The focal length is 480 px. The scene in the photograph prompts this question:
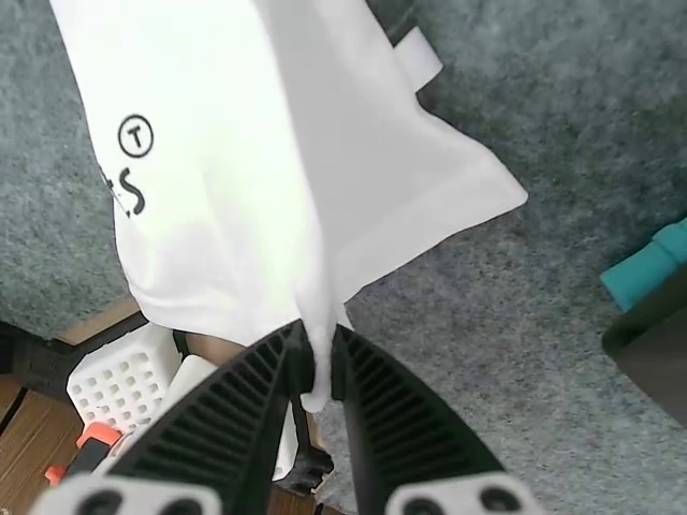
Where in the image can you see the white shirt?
[269,161]

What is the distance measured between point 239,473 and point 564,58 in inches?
5.24

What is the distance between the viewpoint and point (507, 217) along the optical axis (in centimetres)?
16.5

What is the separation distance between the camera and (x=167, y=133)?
0.145 m

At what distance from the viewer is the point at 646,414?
0.208 meters

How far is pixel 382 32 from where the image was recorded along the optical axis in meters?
0.133

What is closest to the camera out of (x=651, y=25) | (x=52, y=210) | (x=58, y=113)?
(x=651, y=25)

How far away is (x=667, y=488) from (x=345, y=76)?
244mm

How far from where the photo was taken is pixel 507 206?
150mm

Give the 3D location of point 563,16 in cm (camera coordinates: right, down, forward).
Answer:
(5.6, -6.5, 13.1)

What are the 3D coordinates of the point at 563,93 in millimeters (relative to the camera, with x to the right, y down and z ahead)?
(61, -48, 142)

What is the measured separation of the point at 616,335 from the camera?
0.138 meters

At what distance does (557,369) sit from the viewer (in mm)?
200

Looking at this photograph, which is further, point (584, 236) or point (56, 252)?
point (56, 252)

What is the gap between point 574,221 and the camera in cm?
16.3

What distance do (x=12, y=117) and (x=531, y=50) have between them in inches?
6.74

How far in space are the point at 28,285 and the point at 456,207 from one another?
0.610 feet

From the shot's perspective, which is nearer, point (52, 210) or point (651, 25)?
point (651, 25)
